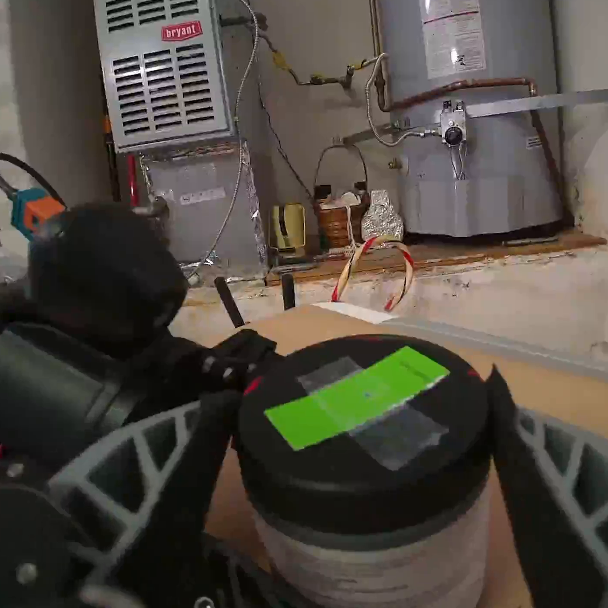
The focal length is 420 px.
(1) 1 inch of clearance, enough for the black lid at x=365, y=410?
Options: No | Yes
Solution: No
